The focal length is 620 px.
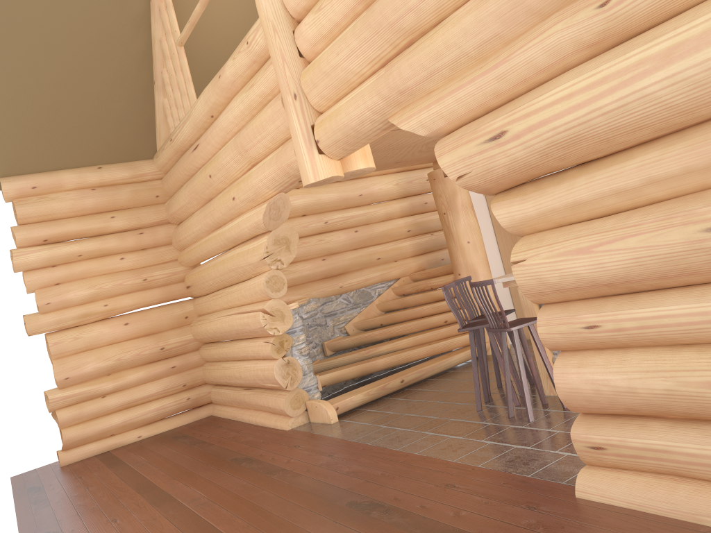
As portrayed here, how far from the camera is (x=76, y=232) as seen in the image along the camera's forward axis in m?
9.51

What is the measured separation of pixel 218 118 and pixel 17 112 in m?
3.34

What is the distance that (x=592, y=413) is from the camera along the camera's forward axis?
3.82 metres

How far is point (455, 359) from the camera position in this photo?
8.76m

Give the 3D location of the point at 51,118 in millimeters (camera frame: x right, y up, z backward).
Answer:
(-4511, 2201, -9143)

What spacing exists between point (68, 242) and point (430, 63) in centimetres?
728

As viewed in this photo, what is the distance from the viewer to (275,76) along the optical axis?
624cm

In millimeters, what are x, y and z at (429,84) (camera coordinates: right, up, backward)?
(520, 1282, -4331)

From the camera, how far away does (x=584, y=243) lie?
11.3 ft

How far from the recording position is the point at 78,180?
31.6 ft

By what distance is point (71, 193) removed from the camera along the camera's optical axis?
958cm

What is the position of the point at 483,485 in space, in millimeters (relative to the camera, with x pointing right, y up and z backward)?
(899, -1538, -4323)

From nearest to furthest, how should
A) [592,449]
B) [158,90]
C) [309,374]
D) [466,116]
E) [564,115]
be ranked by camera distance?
[564,115] < [592,449] < [466,116] < [309,374] < [158,90]

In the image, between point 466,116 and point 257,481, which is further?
point 257,481

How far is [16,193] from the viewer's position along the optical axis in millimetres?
9189

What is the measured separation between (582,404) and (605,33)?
6.88 feet

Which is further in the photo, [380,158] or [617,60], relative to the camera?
[380,158]

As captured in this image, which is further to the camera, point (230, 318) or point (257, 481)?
point (230, 318)

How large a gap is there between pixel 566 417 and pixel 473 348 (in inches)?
48.3

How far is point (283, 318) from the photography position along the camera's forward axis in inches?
305

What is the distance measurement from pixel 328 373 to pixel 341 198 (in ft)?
9.82

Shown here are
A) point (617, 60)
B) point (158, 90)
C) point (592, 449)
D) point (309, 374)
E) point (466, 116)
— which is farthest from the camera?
point (158, 90)

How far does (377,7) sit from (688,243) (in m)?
2.81
